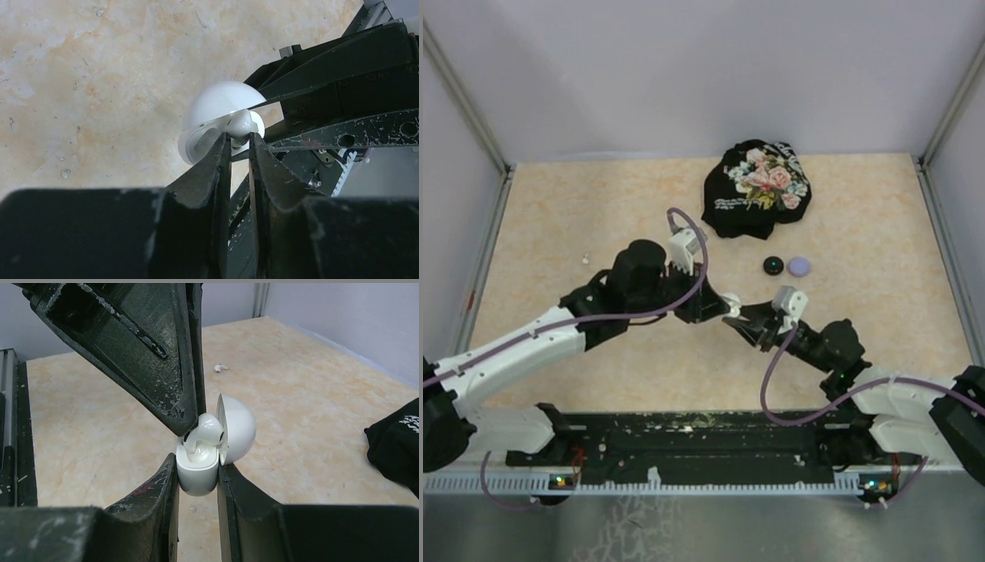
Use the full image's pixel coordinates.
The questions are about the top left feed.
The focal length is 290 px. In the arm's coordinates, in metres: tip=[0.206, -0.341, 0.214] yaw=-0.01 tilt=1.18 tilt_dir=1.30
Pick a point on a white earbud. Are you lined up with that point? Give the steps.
White earbud: pixel (243, 123)
Where the gripper would land, going straight down: (240, 139)
Error right in the picture ≈ -0.003 m
Error up in the picture ≈ 0.007 m
Picture right, in the arm's axes = (cos(yaw), sin(yaw)) = (cos(-0.01), sin(-0.01)) = (1.000, -0.010)
Picture up, in the arm's axes = (-sin(yaw), cos(yaw)) = (0.010, 1.000)
Move = error right × picture right + error up × picture up = -0.003 × (1.000, -0.010) + 0.007 × (0.010, 1.000) = (-0.003, 0.007) m
Target = tip + move = (0.206, -0.341) + (-0.003, 0.007) = (0.203, -0.334) m
Length of the move = √((-0.003)² + 0.007²) = 0.008 m
Lined up (within 0.02 m)? 0.008 < 0.02, so yes
